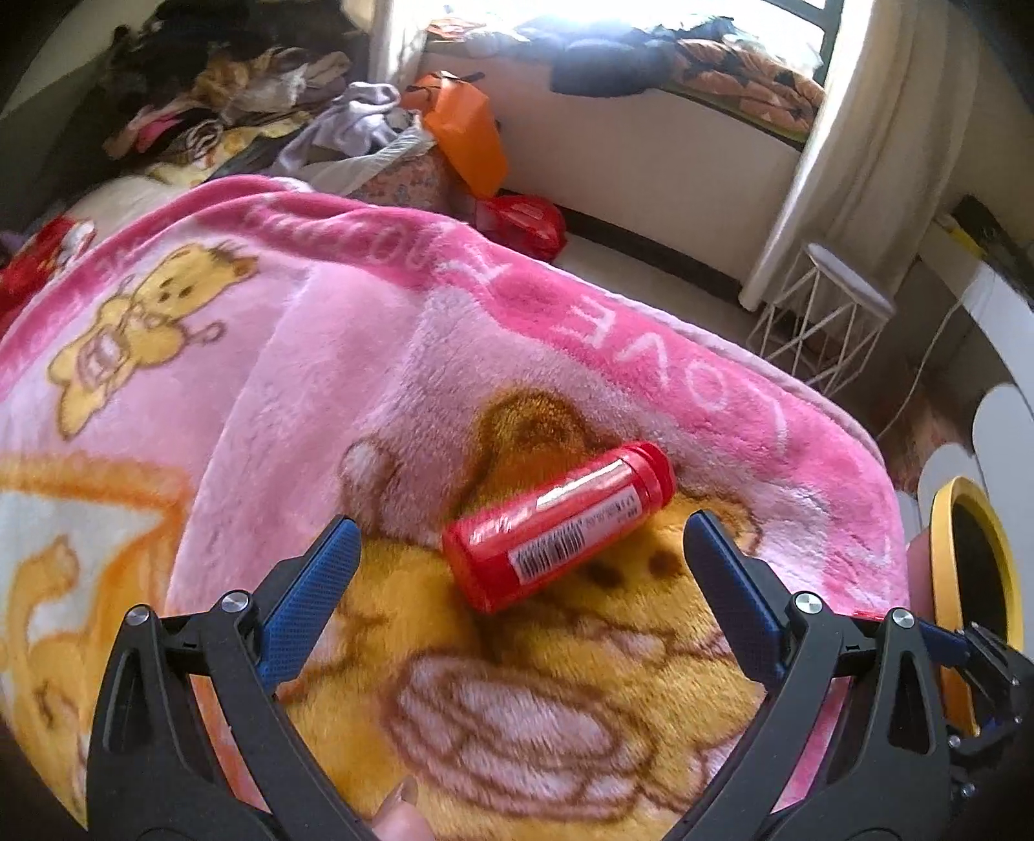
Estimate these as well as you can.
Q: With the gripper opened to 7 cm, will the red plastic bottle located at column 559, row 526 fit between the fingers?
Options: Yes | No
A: Yes
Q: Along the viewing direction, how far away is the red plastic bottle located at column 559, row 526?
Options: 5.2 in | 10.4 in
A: 5.2 in
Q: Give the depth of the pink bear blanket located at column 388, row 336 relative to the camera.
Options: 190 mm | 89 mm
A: 190 mm
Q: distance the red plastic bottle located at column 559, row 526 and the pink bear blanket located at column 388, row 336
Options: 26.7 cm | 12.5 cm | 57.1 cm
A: 12.5 cm
